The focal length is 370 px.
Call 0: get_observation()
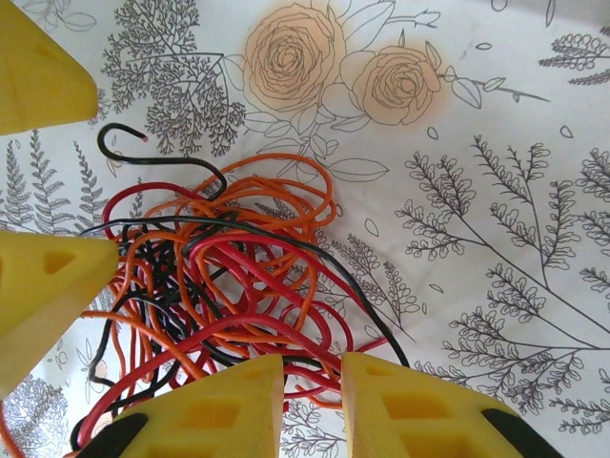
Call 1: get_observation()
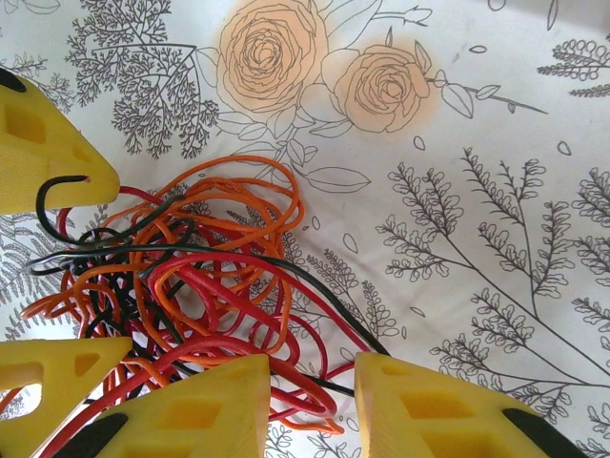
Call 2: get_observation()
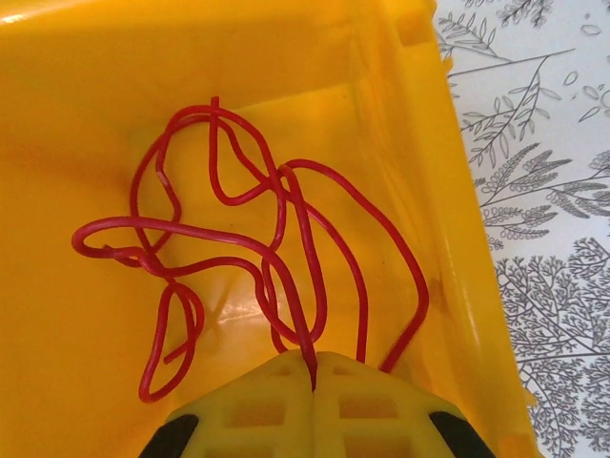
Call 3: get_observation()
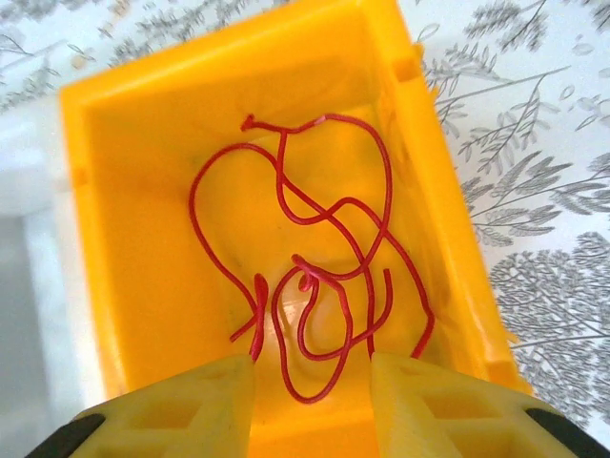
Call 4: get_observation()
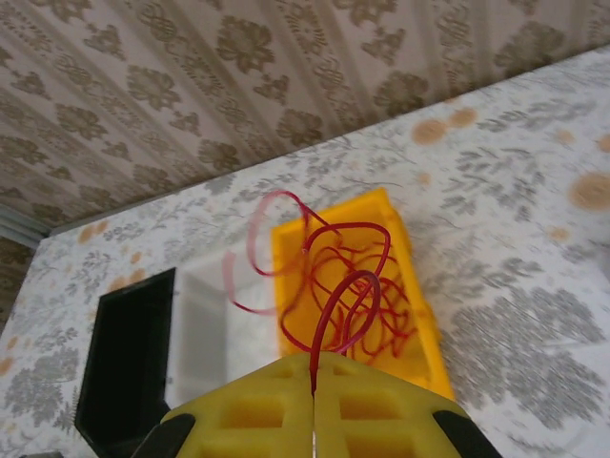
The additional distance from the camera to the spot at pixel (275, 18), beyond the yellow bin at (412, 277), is 9.8 cm.
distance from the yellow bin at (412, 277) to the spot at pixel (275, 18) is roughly 29.8 cm
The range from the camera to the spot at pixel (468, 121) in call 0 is 11.8 cm.
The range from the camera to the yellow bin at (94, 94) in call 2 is 11.6 cm.
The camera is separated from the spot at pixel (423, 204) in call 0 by 12.3 cm.
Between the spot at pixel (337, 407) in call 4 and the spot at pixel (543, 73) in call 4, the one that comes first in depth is the spot at pixel (337, 407) in call 4.
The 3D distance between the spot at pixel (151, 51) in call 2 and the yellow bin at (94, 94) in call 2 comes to 2.6 cm.
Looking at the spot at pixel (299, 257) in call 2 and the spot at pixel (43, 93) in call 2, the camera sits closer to the spot at pixel (43, 93) in call 2.
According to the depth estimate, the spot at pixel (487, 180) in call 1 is 10.5 cm from the camera.
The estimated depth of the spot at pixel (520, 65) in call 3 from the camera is 17.2 cm.
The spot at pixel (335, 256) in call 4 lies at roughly 40.2 cm from the camera.
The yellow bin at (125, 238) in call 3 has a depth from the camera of 13.2 cm.
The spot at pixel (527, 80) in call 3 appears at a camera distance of 17.1 cm.
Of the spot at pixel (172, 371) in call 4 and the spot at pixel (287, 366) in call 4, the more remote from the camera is the spot at pixel (172, 371) in call 4.
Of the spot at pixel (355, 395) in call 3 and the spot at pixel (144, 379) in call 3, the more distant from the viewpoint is the spot at pixel (355, 395) in call 3.
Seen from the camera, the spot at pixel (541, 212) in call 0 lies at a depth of 11.2 cm.
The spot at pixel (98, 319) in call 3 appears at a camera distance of 11.9 cm.
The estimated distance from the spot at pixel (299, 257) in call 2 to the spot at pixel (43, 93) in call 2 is 9.9 cm.
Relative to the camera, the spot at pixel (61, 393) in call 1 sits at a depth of 8.2 cm.
